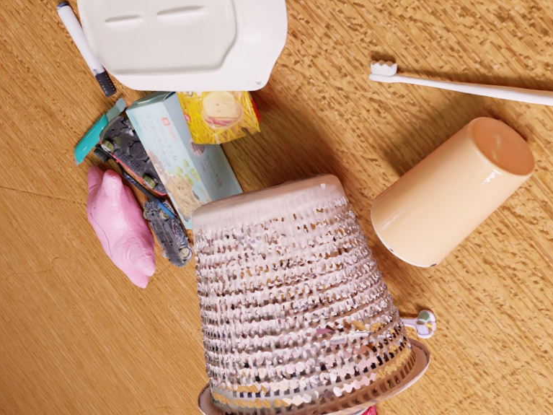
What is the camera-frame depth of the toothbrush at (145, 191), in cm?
90.1
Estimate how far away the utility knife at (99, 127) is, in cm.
92.0
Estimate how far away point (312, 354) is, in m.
0.787
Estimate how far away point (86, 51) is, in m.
0.829
